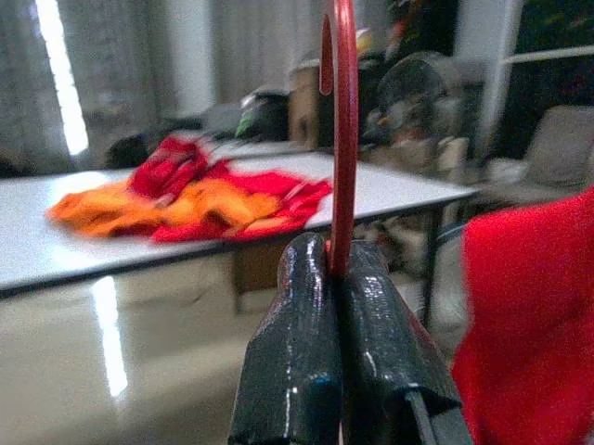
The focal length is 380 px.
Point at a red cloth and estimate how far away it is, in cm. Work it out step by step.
Pixel: (178, 161)
Opposite edges: (144, 196), (197, 142)
Span in the image = √((197 − 144)² + (196 − 142)²) = 76 px
Physical span ≈ 14.0 cm
Distance = focal length × physical span ÷ span in the image = 380 × 14.0 ÷ 76 = 70.0 cm
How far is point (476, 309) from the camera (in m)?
0.28
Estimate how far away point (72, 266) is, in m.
0.47
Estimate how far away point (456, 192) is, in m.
0.83
